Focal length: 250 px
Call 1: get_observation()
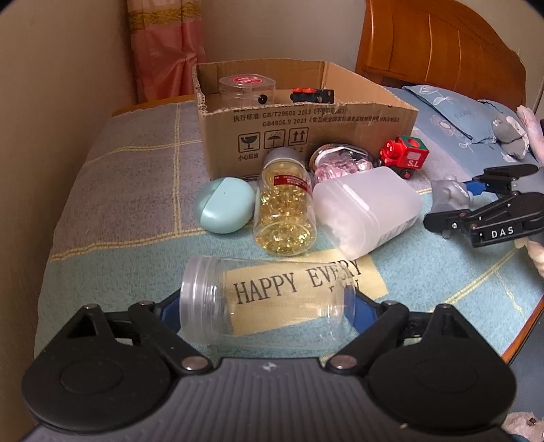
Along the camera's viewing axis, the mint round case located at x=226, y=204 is 19.9 centimeters out.
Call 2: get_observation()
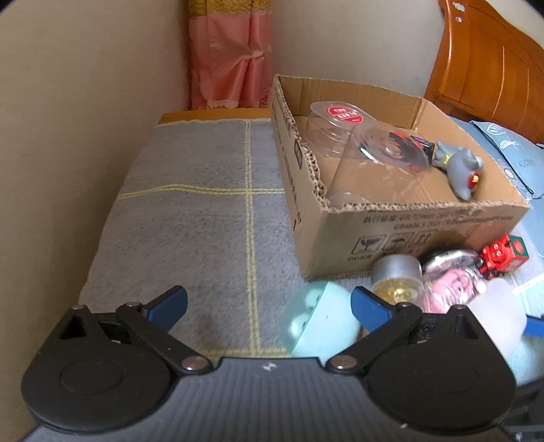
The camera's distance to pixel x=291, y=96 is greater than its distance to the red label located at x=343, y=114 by 5.1 centimeters.
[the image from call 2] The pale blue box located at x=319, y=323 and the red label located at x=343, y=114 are 22.0 centimeters apart.
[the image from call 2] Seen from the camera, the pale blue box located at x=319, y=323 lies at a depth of 14.4 centimeters.
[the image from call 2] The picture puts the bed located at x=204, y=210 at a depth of 22.0 centimeters.
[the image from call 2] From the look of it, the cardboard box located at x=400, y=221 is 13.8 centimeters from the camera.
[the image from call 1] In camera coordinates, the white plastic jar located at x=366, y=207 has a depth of 17.7 centimeters.
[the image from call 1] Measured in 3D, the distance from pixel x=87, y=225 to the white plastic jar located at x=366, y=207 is 24.5 centimeters.
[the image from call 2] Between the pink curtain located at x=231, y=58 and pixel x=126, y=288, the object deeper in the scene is the pink curtain located at x=231, y=58.
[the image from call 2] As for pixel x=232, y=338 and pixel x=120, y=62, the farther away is pixel x=120, y=62.
